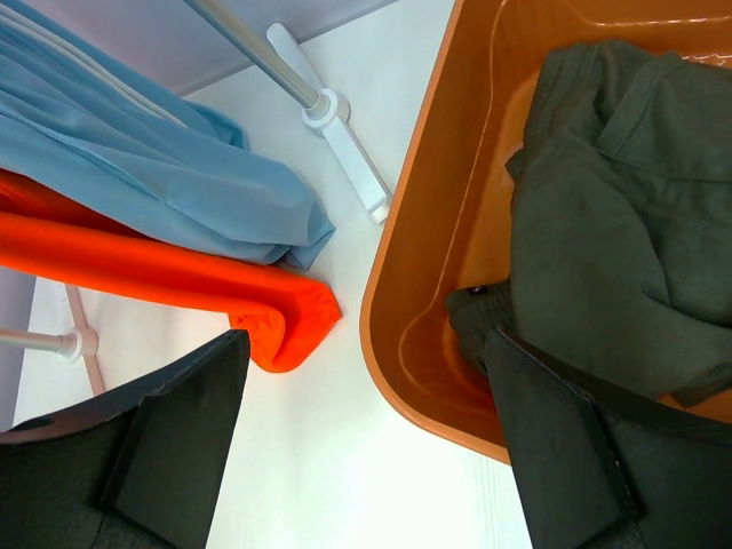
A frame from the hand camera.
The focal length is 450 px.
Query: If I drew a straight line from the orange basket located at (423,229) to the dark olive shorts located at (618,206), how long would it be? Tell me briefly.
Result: It's about 5.5 in.
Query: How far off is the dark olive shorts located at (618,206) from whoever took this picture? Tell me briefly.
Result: The depth is 11.4 in.
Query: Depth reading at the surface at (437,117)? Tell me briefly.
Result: Looks like 13.5 in.
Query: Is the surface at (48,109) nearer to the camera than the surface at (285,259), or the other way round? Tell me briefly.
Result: The nearer one is the surface at (48,109).
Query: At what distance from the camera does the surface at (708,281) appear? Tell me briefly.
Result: 9.7 in from the camera.
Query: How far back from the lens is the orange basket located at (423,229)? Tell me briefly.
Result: Its depth is about 14.2 in.
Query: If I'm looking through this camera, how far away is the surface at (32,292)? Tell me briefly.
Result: I'd estimate 32.3 in.
